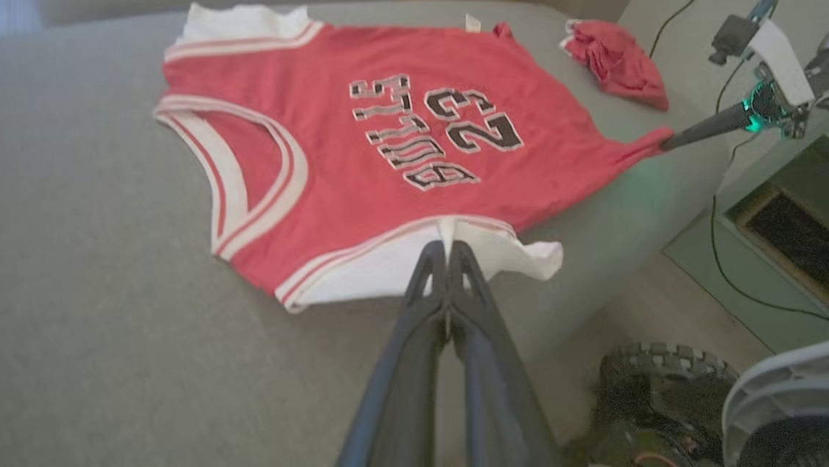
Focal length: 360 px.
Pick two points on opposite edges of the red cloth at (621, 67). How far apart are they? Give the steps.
True size ≈ 19.0 cm
Edge pixels: (579, 21), (659, 109)
Apparent size = √((659 - 579)² + (109 - 21)²) = 119 px
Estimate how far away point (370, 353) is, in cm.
22.9
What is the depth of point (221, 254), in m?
0.222
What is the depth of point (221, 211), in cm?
23.8
